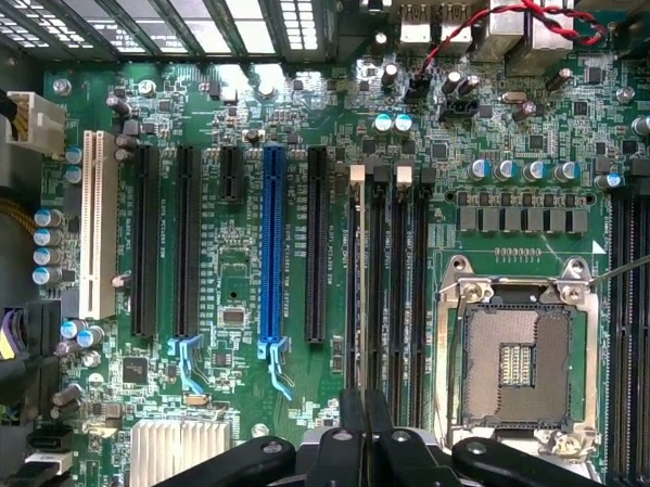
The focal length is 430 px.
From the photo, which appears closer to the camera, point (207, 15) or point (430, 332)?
point (207, 15)

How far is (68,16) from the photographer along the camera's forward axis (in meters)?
0.170

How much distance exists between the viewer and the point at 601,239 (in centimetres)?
20.0

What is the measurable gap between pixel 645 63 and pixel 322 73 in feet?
0.506

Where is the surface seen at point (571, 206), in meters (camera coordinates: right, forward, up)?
(0.117, 0.201, 0.018)

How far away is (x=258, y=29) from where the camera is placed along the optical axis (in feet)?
0.587

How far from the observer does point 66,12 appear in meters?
0.167

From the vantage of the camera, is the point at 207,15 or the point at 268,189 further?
the point at 268,189

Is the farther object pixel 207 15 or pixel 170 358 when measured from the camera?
pixel 170 358

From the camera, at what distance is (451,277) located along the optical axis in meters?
0.202

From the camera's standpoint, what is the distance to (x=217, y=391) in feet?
0.675

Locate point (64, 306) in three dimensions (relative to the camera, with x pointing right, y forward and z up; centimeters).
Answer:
(-12.6, 20.6, -3.1)

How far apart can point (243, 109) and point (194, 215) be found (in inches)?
2.23

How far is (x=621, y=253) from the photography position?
0.638 feet

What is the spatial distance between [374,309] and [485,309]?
0.171ft

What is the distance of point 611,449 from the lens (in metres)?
0.199

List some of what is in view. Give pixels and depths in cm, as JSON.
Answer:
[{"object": "processor socket", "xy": [520, 362], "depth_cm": 20.1}]
